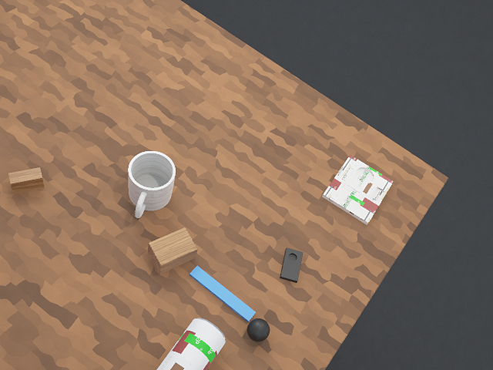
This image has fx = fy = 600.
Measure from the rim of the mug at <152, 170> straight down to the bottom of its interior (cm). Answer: 7.1
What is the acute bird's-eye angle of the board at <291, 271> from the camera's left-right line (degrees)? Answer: 78
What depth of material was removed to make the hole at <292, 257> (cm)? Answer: 0.5
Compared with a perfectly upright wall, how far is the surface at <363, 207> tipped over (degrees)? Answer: 90
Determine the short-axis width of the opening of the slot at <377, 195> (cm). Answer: 1.8
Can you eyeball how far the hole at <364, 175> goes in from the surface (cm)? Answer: 0.7
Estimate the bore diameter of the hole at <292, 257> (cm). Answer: 1.7
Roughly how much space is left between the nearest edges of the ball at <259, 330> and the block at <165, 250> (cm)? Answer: 15.8
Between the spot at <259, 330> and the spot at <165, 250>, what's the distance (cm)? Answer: 21.6
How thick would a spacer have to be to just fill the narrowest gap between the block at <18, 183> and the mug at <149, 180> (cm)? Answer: 15.5
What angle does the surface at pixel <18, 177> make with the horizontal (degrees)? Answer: 1
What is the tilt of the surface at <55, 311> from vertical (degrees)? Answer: 90
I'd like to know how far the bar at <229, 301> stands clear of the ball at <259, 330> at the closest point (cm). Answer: 0.8
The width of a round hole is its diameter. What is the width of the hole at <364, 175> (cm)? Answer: 4.0
